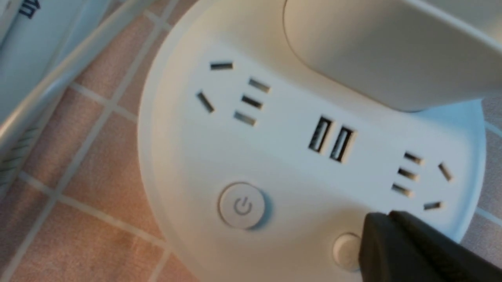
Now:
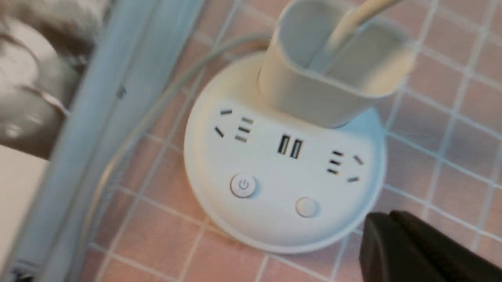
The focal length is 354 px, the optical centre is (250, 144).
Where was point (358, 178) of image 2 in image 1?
[441, 204]
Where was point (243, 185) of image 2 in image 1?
[242, 207]
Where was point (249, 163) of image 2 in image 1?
[256, 163]
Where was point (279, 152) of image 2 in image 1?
[311, 147]
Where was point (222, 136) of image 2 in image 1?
[211, 110]
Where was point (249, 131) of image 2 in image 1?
[261, 104]
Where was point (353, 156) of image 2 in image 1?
[438, 165]
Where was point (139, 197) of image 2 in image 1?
[56, 196]
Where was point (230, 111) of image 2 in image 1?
[229, 64]
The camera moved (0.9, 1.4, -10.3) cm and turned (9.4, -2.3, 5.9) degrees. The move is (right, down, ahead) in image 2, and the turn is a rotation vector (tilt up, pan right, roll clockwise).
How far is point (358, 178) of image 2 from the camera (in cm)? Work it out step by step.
In image 1: (441, 204)
Lens distortion: small
With the camera's turn undone = (441, 204) rotated by (-9.4, 2.3, -5.9) degrees = (476, 246)
Parallax in x = 476 - 358 = 118 px
Pixels from centre = 476 - 250 = 226 px
Depth = (focal length * move right - pixels from centre * move ahead) / parallax = (354 * 0.9 - 226 * (-10.3)) / 118 = (318.6 - (-2327.8)) / 118 = 2646.4 / 118 = 22.4 cm
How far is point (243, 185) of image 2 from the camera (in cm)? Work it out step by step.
In image 1: (242, 207)
Lens distortion: small
With the camera's turn undone = (242, 207) rotated by (-9.4, 2.3, -5.9) degrees = (266, 269)
Parallax in y = 269 - 185 = 84 px
Pixels from centre = 269 - 144 = 125 px
Depth = (focal length * move down - pixels from centre * move ahead) / parallax = (354 * 1.4 - 125 * (-10.3)) / 84 = (495.6 - (-1287.5)) / 84 = 1783.1 / 84 = 21.2 cm
